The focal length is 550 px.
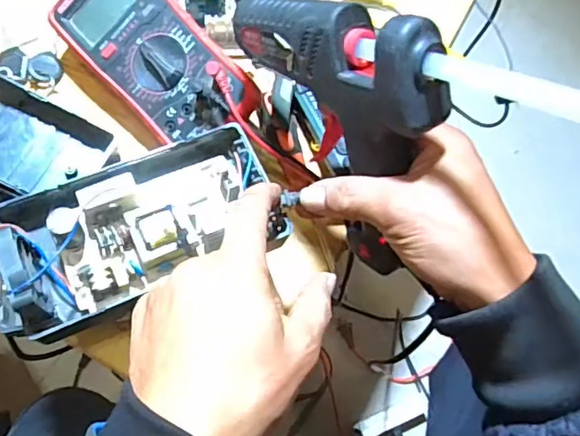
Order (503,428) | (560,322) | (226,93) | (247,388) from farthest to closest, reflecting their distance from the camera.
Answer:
1. (226,93)
2. (503,428)
3. (560,322)
4. (247,388)

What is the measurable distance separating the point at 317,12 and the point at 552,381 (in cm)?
23.1

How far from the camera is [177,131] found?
1.409ft

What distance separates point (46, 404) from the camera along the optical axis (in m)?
0.49

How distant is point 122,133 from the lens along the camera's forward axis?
0.46 m

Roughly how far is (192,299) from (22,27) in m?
0.37

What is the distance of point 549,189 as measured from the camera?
45.24 inches

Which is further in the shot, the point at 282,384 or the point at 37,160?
the point at 37,160

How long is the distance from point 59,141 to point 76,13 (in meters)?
0.11

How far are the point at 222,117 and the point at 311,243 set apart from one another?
0.12 metres

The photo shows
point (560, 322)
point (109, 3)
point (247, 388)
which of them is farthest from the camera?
point (109, 3)

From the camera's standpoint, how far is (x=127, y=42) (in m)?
0.43

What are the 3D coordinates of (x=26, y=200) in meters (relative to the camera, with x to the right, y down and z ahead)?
(-0.168, -0.011, 0.338)

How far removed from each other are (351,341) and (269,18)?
2.407 ft

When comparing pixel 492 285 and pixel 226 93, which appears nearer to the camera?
pixel 492 285

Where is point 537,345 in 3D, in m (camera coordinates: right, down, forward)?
(0.124, 0.064, 0.287)

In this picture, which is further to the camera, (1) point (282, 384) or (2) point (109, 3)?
(2) point (109, 3)

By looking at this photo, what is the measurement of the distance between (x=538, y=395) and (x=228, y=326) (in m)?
0.17

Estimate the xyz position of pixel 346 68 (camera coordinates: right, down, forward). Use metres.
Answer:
(0.031, -0.083, 0.308)

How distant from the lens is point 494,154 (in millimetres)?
1168

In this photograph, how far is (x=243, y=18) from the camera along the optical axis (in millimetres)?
362

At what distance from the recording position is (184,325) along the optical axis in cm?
25.5

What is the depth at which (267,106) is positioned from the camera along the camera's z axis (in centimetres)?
45.9
